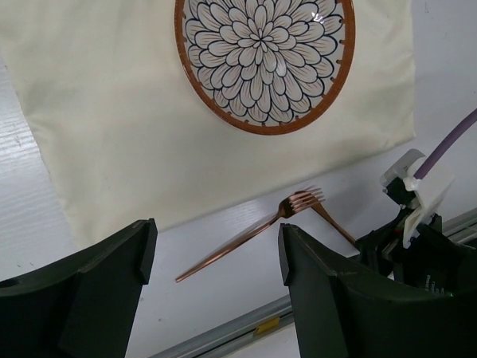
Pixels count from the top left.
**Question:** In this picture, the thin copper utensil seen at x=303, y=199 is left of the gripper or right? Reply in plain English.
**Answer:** The answer is right.

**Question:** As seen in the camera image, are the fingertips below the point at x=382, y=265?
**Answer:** No.

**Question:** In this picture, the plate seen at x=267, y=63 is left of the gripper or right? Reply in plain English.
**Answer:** The answer is right.

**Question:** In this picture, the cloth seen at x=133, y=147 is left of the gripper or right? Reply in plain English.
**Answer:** The answer is left.

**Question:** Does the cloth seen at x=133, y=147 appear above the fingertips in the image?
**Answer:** Yes.

